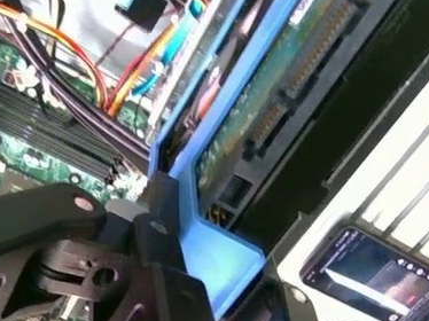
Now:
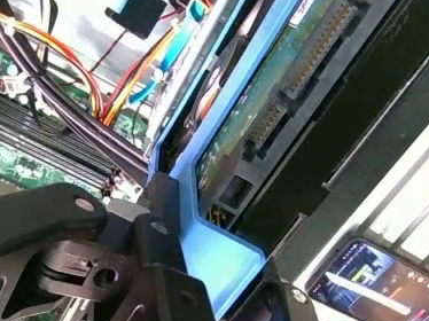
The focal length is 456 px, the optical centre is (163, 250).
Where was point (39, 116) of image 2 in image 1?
[46, 108]
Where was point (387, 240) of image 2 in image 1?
[377, 228]
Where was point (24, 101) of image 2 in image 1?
[32, 94]
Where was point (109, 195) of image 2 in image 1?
[112, 184]
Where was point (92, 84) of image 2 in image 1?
[97, 77]
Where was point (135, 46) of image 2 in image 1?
[138, 41]
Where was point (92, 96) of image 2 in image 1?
[97, 89]
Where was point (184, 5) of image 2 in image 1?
[183, 2]
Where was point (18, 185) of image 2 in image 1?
[26, 174]
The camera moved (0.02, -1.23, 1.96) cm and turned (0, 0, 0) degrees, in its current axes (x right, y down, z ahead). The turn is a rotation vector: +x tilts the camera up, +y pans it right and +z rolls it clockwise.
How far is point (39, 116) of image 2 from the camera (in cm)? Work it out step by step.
Same point in image 1: (46, 108)
Lens distortion: small
Without the rotation = (46, 108) rotated by (0, 0, 0) degrees = (46, 108)
Shift in y = 108 - 116 = -8 px, too small to triangulate
Depth by eye ≈ 34.4 cm
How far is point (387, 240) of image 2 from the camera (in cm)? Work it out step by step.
Same point in image 1: (377, 228)
Lens distortion: small
Without the rotation = (377, 228) rotated by (0, 0, 0) degrees = (377, 228)
Shift in y = 228 - 240 = -12 px
Pixels from centre = 228 - 250 = -22 px
Depth = (focal length · move down - pixels from centre · move ahead) / shift = (456 · (-1.23) - (-22) · 1.96) / (-12) = (-560.88 - (-43.12)) / (-12) = -517.76 / (-12) = 43.1 cm
